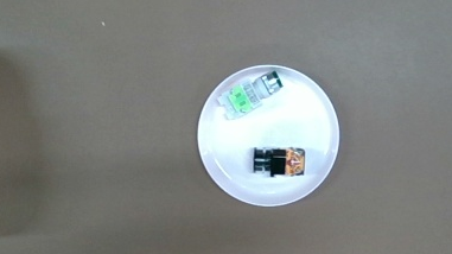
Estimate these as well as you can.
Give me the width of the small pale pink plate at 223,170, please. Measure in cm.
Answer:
18.6
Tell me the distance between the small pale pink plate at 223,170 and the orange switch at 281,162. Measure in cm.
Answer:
8.2
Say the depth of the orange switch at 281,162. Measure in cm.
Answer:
59.5
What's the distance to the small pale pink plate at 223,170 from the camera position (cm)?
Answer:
61.8
